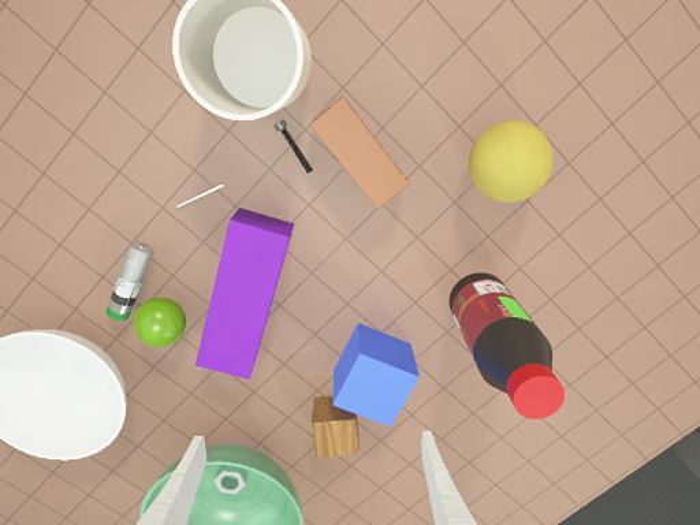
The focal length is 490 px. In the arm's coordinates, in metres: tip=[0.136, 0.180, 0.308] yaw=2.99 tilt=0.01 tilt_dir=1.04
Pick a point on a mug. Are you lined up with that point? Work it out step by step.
Mug: at (241, 56)
Where the gripper would land: (331, 215)
Error right in the image ≈ -0.060 m
Error up in the image ≈ 0.116 m
Image right, in the arm's axes = (cos(yaw), sin(yaw)) = (cos(2.99), sin(2.99)) = (-0.989, 0.151)
Image up, in the arm's axes = (-sin(yaw), cos(yaw)) = (-0.151, -0.989)
Move = error right · image right + error up · image up = -0.060 · (-0.989, 0.151) + 0.116 · (-0.151, -0.989) = (0.042, -0.124) m
New position = tip + move = (0.136, 0.180) + (0.042, -0.124) = (0.178, 0.056) m
Length of the move = √(0.042² + (-0.124)²) = 0.131 m
Lined up (within 0.02 m)? 0.131 ≥ 0.02, so no
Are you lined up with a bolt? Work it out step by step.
Bolt: at (293, 145)
Where the gripper would land: (331, 215)
Error right in the image ≈ -0.028 m
Error up in the image ≈ 0.055 m
Image right, in the arm's axes = (cos(yaw), sin(yaw)) = (cos(2.99), sin(2.99)) = (-0.989, 0.151)
Image up, in the arm's axes = (-sin(yaw), cos(yaw)) = (-0.151, -0.989)
Move = error right · image right + error up · image up = -0.028 · (-0.989, 0.151) + 0.055 · (-0.151, -0.989) = (0.019, -0.059) m
New position = tip + move = (0.136, 0.180) + (0.019, -0.059) = (0.155, 0.121) m
Length of the move = √(0.019² + (-0.059)²) = 0.062 m
Lined up (within 0.02 m)? 0.062 ≥ 0.02, so no
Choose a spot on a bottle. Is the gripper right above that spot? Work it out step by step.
Bottle: at (506, 345)
Where the gripper would land: (331, 215)
Error right in the image ≈ 0.111 m
Error up in the image ≈ -0.058 m
Image right, in the arm's axes = (cos(yaw), sin(yaw)) = (cos(2.99), sin(2.99)) = (-0.989, 0.151)
Image up, in the arm's axes = (-sin(yaw), cos(yaw)) = (-0.151, -0.989)
Move = error right · image right + error up · image up = 0.111 · (-0.989, 0.151) + (-0.058) · (-0.151, -0.989) = (-0.101, 0.074) m
New position = tip + move = (0.136, 0.180) + (-0.101, 0.074) = (0.035, 0.254) m
Length of the move = √((-0.101)² + 0.074²) = 0.125 m
Lined up (within 0.02 m)? 0.125 ≥ 0.02, so no
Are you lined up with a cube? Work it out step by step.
Cube: at (375, 375)
Where the gripper would land: (331, 215)
Error right in the image ≈ 0.032 m
Error up in the image ≈ -0.115 m
Image right, in the arm's axes = (cos(yaw), sin(yaw)) = (cos(2.99), sin(2.99)) = (-0.989, 0.151)
Image up, in the arm's axes = (-sin(yaw), cos(yaw)) = (-0.151, -0.989)
Move = error right · image right + error up · image up = 0.032 · (-0.989, 0.151) + (-0.115) · (-0.151, -0.989) = (-0.014, 0.119) m
New position = tip + move = (0.136, 0.180) + (-0.014, 0.119) = (0.122, 0.299) m
Length of the move = √((-0.014)² + 0.119²) = 0.120 m
Lined up (within 0.02 m)? 0.120 ≥ 0.02, so no
